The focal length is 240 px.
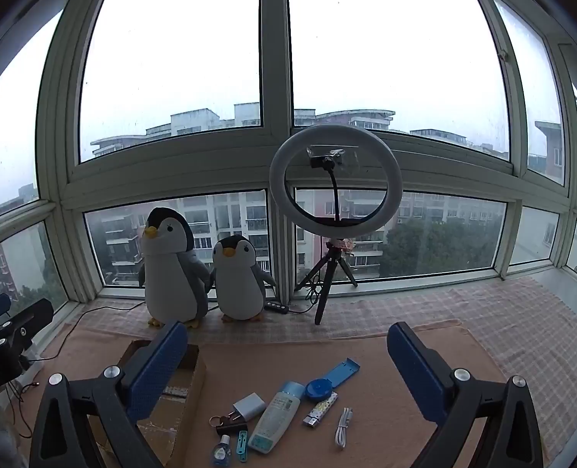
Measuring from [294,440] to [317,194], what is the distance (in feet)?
1.814

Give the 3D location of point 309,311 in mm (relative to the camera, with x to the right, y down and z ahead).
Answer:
(57, 207, 614)

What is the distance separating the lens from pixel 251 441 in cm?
25.3

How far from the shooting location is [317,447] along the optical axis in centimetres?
25.4

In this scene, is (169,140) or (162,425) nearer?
(162,425)

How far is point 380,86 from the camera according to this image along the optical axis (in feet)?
1.714

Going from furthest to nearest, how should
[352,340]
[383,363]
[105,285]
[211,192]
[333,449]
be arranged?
[105,285] → [211,192] → [352,340] → [383,363] → [333,449]

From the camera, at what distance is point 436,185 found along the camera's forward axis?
0.551 metres

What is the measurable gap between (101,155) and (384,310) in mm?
928

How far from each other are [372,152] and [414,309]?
0.468 metres

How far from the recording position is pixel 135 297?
0.645m

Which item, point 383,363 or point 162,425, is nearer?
point 162,425

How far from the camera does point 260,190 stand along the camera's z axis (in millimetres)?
596

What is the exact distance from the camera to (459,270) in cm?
72.4

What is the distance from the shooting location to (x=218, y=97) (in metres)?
0.498

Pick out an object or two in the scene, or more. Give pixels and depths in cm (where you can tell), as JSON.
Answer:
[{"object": "pink mat", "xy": [381, 371], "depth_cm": 39.6}, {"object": "key ring", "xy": [224, 421]}, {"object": "teal clip", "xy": [242, 444], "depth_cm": 24.7}, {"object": "white cable", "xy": [343, 427]}, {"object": "flat blue case", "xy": [341, 371], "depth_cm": 40.4}, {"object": "lighter", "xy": [320, 410], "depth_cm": 31.6}]

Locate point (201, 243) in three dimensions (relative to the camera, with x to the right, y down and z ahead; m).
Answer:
(-0.246, 0.025, 0.643)

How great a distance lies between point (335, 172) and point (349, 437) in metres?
0.520
